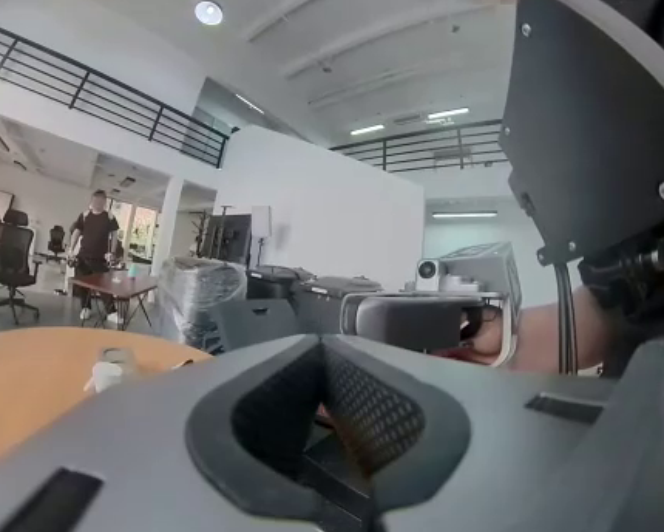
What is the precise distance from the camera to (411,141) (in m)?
4.566

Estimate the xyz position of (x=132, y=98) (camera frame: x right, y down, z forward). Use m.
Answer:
(-4.242, -3.259, 3.072)

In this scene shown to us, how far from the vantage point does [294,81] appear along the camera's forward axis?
5974 mm

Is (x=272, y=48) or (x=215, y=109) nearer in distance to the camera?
(x=272, y=48)

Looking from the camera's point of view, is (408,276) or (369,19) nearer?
(408,276)

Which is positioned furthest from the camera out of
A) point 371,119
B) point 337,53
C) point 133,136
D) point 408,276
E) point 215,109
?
point 371,119

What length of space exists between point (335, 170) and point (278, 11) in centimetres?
464.3

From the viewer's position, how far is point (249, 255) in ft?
11.994

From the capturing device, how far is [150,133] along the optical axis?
360.7 cm

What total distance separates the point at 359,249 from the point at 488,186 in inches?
109.26

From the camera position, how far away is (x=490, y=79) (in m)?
4.486

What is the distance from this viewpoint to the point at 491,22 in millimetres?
2782

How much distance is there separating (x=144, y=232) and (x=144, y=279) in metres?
8.315

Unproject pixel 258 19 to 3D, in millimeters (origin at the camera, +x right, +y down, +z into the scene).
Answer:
(-1816, -5916, 3543)

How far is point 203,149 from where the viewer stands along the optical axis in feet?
15.802

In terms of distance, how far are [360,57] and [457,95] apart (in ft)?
10.821

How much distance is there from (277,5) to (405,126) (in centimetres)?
558.0

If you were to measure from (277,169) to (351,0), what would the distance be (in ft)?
14.112

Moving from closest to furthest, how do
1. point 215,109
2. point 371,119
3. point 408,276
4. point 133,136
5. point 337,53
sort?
point 408,276
point 133,136
point 337,53
point 215,109
point 371,119

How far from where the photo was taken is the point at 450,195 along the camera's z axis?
3966 millimetres

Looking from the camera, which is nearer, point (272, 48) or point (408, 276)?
point (408, 276)

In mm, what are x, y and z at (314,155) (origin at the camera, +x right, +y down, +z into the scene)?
(-291, -1808, 3520)

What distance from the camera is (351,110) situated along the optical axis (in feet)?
23.503
